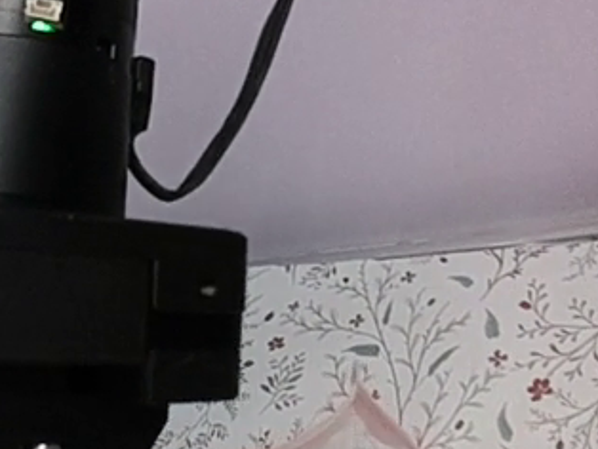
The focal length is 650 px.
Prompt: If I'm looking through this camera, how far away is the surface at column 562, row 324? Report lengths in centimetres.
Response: 47.6 centimetres

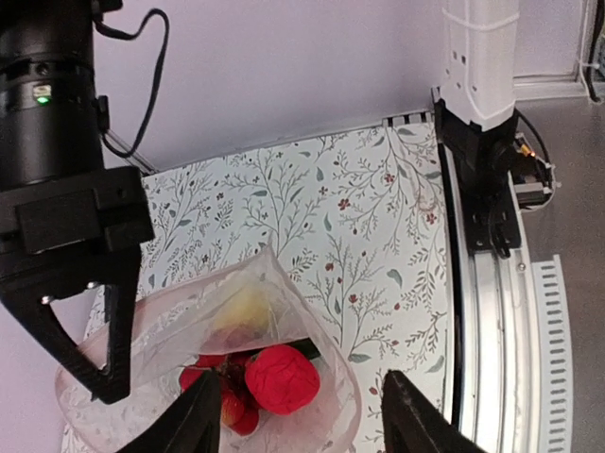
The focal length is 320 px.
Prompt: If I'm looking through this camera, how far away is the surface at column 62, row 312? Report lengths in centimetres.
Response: 55.8 centimetres

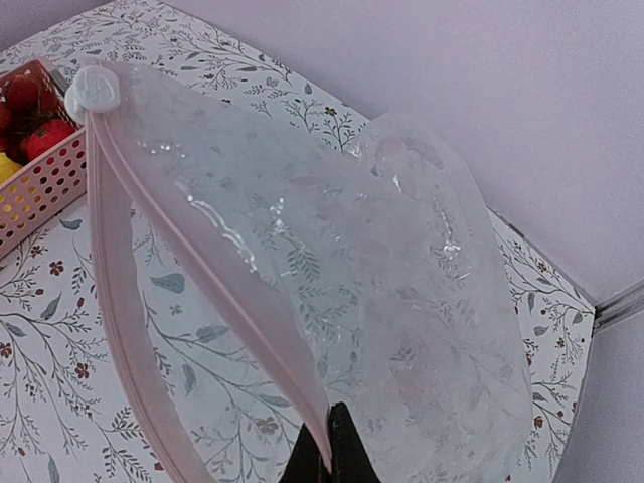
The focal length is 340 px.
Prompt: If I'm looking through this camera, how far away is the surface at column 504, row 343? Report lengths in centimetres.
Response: 32.4 centimetres

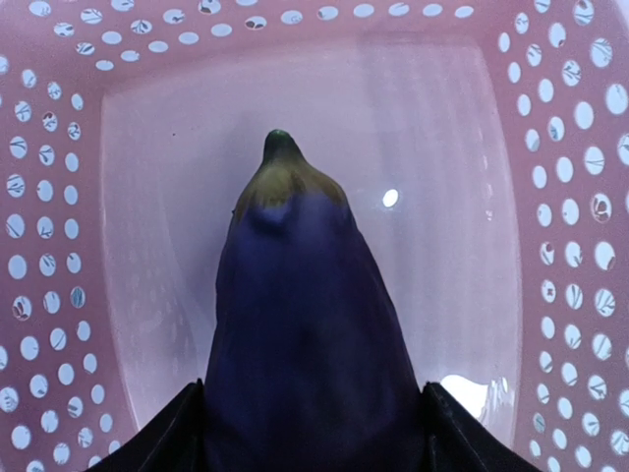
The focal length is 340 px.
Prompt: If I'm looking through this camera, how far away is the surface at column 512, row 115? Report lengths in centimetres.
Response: 11.9 centimetres

